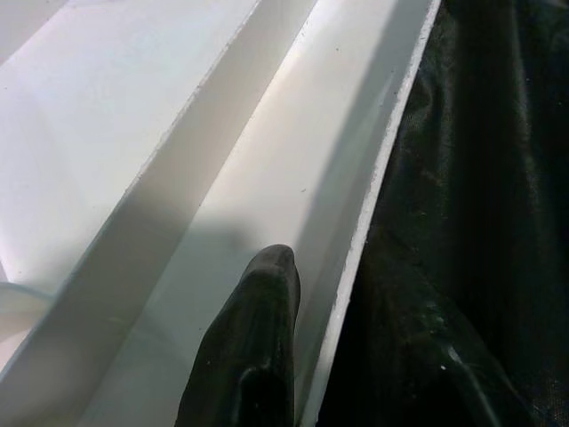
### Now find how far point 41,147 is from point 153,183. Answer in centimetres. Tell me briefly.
Straight-line distance, point 153,183 to point 41,147: 10.6 cm.

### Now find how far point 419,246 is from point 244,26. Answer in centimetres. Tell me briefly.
Straight-line distance, point 244,26 to point 419,246: 10.1 cm.

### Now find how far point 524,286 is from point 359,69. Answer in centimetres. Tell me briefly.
Straight-line distance, point 359,69 to point 524,286: 11.0 cm.

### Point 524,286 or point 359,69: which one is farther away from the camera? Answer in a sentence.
Of the pair point 524,286 and point 359,69, the one farther out is point 359,69.

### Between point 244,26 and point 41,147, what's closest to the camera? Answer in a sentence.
Between point 244,26 and point 41,147, the one that comes first in depth is point 244,26.

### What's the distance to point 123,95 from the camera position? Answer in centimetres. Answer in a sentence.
Point 123,95 has a depth from the camera of 18.1 cm.

